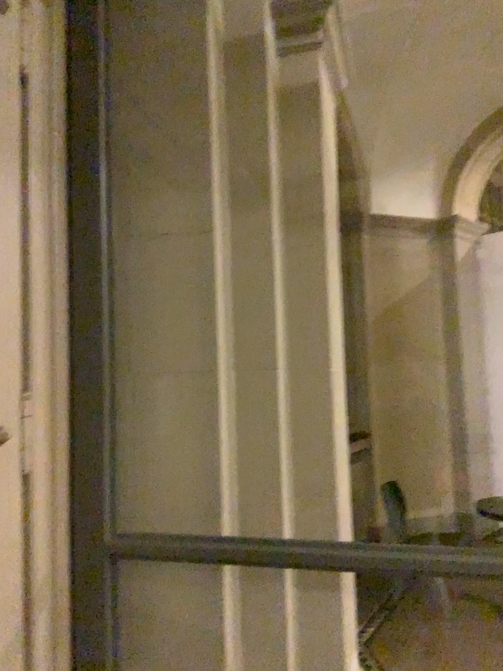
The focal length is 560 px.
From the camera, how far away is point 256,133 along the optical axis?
221cm

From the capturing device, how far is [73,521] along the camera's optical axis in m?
1.81

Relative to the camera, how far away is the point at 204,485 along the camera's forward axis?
77.8 inches

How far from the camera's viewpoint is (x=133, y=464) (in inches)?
77.2

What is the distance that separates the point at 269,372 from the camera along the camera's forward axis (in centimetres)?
212

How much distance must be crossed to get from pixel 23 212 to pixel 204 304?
0.67 metres

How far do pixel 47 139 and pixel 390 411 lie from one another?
1.35 meters

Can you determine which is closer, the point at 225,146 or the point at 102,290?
the point at 102,290

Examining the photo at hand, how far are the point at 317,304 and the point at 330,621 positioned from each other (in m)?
1.26

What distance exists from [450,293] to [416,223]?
8.9 inches

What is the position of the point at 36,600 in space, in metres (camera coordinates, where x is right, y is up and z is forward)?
(-0.61, -0.77, 1.59)

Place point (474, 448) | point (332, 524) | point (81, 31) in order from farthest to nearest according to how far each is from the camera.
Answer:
point (332, 524)
point (81, 31)
point (474, 448)

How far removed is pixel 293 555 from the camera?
165cm

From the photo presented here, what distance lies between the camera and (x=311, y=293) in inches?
89.6

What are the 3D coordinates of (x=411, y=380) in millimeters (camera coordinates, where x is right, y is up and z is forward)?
(466, -150, 1613)

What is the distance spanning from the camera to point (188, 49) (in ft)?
6.91

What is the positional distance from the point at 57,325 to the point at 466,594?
137 inches

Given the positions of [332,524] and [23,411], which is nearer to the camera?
[23,411]

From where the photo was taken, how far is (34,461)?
163 centimetres

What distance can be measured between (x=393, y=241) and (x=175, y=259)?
0.81m

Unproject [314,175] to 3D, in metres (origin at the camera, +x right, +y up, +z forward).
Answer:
(0.26, 0.63, 2.30)

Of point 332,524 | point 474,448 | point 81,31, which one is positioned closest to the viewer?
point 474,448

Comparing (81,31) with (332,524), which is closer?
(81,31)
